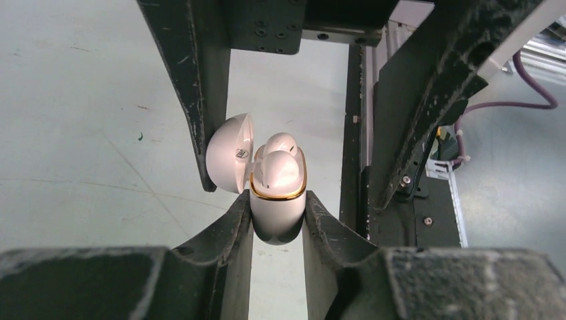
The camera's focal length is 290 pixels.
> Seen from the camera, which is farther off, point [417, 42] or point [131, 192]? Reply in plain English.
Between point [417, 42] and point [131, 192], the one lying at greater depth is point [131, 192].
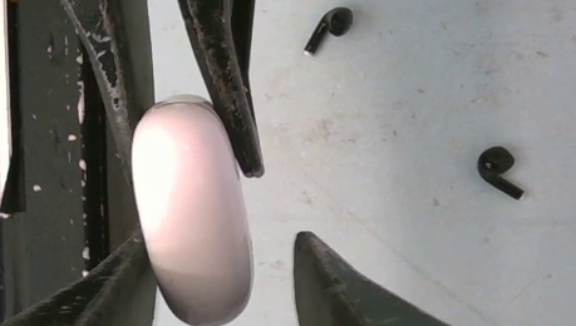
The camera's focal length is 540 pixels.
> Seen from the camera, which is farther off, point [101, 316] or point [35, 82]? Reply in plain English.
Between point [101, 316] and point [35, 82], the one lying at greater depth is point [35, 82].
